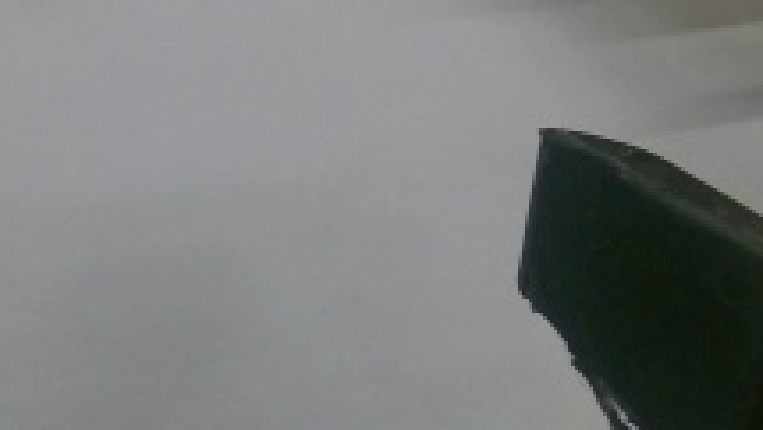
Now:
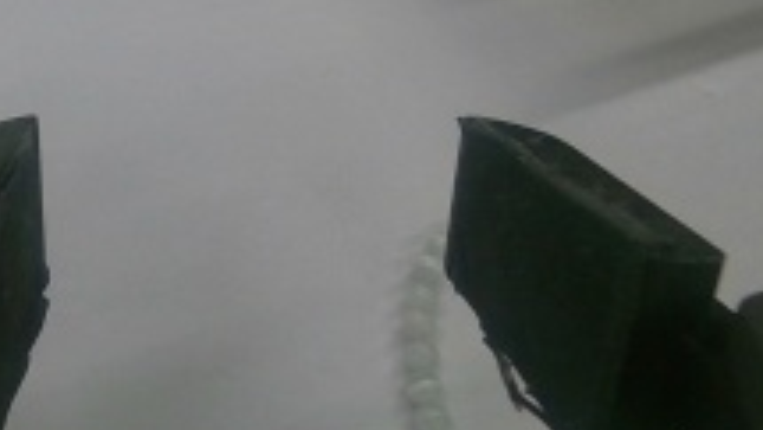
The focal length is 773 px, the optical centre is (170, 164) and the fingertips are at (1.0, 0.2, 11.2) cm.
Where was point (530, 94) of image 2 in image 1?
[641, 120]
